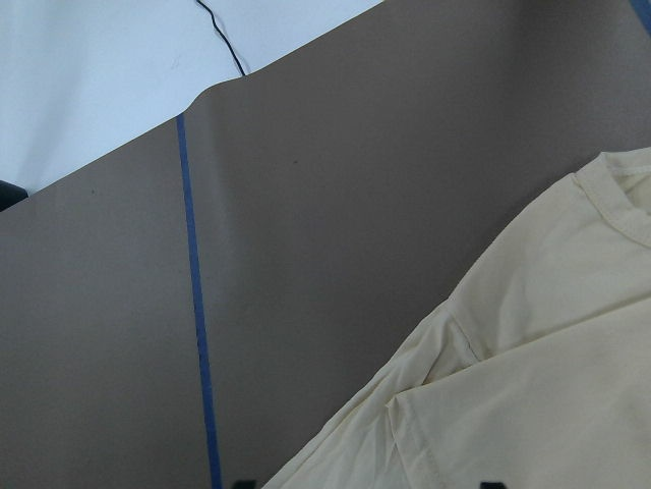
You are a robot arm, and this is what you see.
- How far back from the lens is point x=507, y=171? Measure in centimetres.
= 33.1
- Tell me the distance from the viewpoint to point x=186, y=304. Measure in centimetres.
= 42.6
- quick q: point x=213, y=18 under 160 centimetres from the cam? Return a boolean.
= true
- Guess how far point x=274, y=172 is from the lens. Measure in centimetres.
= 42.2
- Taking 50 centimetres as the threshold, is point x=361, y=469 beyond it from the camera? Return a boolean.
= false
